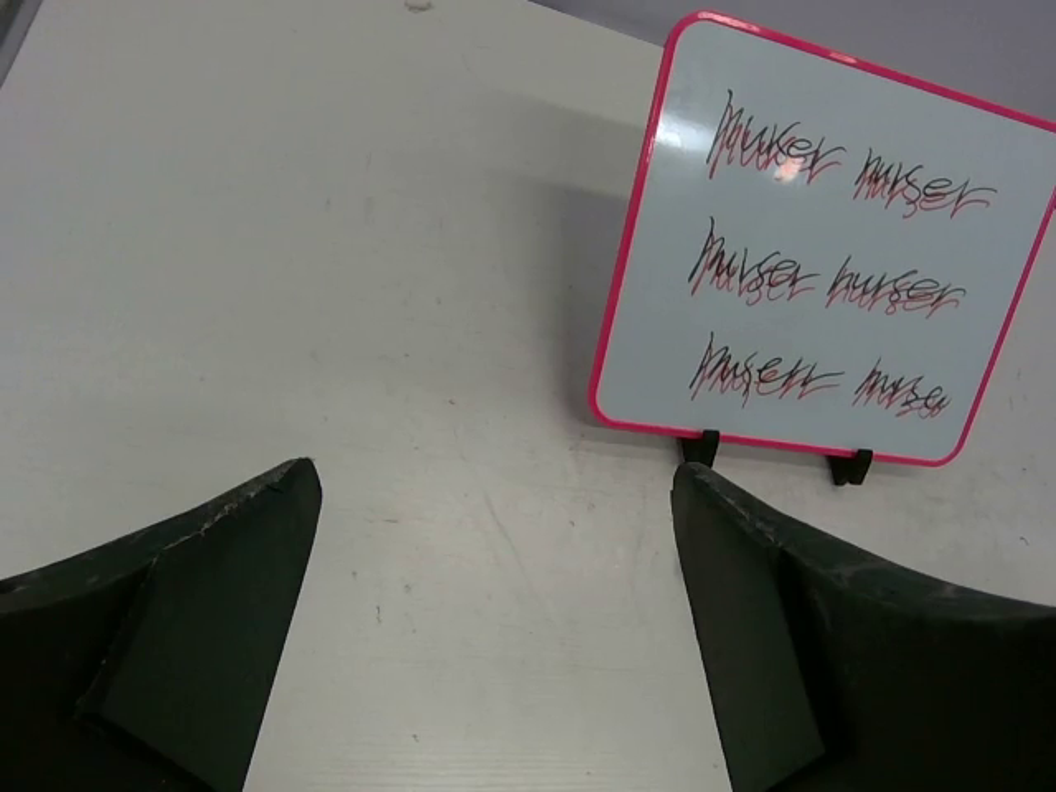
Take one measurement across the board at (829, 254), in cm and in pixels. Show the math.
Physical size ~ 27.6 cm
Endpoints: (786, 447), (873, 65)
Size in pixels = sqrt((873 - 786)**2 + (447 - 65)**2) = 392 px
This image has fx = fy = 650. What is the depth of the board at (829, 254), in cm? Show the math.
Depth = focal length * physical size / size in pixels = 650 * 27.6 / 392 = 45.8 cm
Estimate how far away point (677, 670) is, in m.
0.452
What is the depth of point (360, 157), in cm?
51.4
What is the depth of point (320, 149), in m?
0.506
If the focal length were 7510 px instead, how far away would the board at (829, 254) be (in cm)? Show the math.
Depth = focal length * physical size / size in pixels = 7510 * 27.6 / 392 = 528.8 cm
